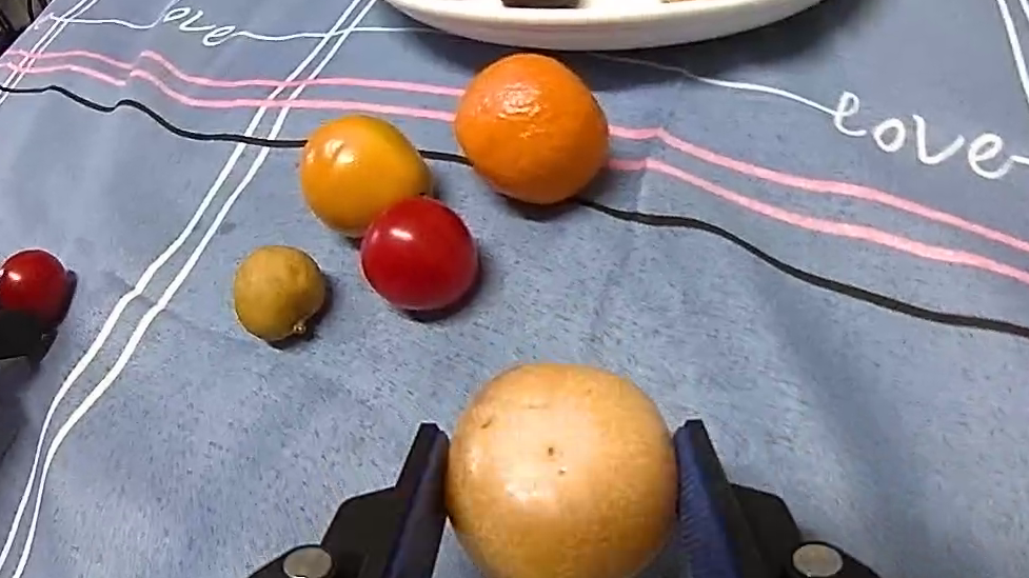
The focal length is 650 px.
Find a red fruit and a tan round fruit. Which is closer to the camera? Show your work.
Red fruit: pixel (418, 256), depth ≈ 16.7 cm
Tan round fruit: pixel (559, 474), depth ≈ 10.4 cm
Depths: 10.4 < 16.7
Closer to the camera: tan round fruit
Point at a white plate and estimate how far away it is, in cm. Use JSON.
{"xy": [617, 18], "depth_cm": 19.5}
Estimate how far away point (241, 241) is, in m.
0.21
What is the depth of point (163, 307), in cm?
19.4
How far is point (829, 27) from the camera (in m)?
0.23
